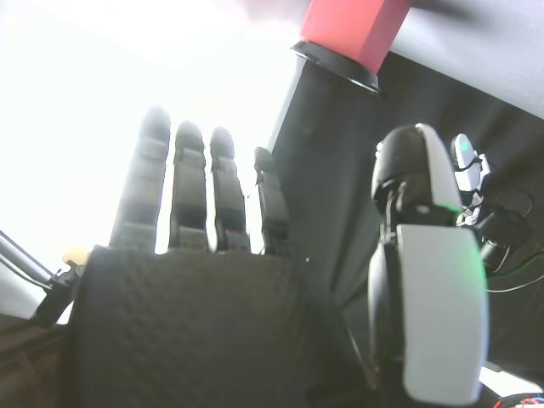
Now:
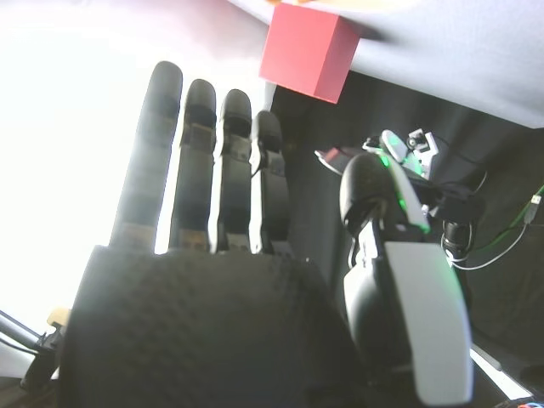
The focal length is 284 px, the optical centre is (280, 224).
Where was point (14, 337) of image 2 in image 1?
[25, 269]
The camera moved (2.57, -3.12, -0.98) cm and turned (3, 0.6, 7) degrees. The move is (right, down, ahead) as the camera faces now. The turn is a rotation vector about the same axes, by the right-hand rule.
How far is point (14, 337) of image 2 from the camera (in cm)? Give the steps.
In image 1: (25, 269)
Lens distortion: too large to triangulate
Depth by eye ≈ 35.3 cm
